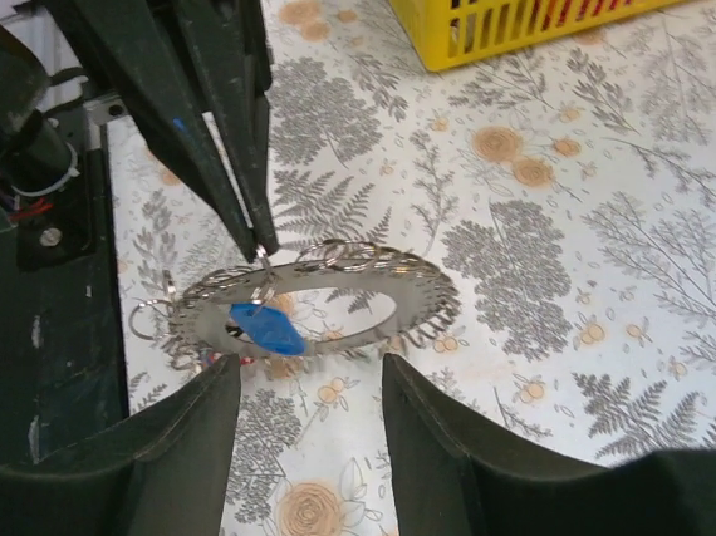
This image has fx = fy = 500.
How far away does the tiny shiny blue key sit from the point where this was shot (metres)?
About 0.188 meters from the camera.
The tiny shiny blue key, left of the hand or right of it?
From what I can see, left.
